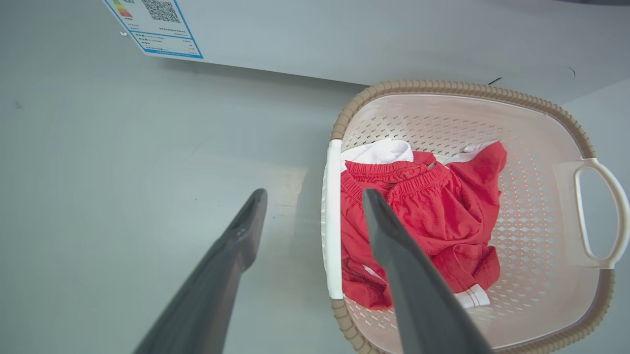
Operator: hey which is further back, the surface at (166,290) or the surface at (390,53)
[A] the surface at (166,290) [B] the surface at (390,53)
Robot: [A] the surface at (166,290)
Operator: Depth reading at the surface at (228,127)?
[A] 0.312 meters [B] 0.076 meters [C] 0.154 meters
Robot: [A] 0.312 meters
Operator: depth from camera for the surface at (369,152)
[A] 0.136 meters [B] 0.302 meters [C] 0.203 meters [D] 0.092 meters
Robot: [B] 0.302 meters
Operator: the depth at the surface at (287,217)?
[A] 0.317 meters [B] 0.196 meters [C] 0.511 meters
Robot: [A] 0.317 meters
